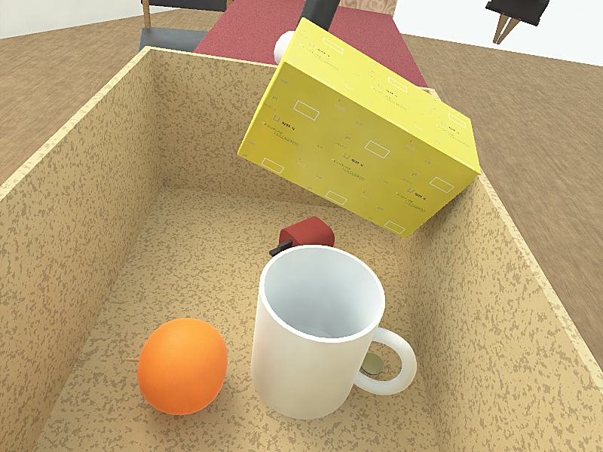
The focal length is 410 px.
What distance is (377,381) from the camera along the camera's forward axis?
1.035ft

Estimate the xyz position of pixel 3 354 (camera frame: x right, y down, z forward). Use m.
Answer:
(-0.167, 0.072, 0.230)

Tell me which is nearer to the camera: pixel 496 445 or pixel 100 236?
pixel 496 445

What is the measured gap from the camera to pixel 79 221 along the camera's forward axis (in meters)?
0.30

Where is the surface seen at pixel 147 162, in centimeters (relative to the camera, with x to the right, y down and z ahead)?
(-16.6, -6.8, 44.1)

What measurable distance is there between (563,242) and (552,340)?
6.523 feet

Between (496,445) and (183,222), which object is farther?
(183,222)

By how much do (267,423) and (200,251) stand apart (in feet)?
0.64

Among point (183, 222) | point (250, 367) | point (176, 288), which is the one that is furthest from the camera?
point (183, 222)

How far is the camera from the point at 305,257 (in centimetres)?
32.0

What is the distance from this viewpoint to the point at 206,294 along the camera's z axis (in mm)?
394

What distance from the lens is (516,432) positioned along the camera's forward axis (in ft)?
0.74

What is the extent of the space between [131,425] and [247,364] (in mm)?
95

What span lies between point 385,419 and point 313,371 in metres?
0.10

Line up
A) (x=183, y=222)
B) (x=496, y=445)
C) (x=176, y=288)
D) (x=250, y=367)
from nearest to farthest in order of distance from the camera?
1. (x=496, y=445)
2. (x=250, y=367)
3. (x=176, y=288)
4. (x=183, y=222)

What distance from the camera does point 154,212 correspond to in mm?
476

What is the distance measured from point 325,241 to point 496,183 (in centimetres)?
206.3

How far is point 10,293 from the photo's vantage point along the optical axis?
230mm

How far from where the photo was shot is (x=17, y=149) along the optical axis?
1838 mm

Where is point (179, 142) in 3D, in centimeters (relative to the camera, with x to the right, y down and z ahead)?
(-14.1, -9.7, 47.4)

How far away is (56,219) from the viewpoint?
0.27 metres

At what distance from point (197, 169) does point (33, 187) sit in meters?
0.26
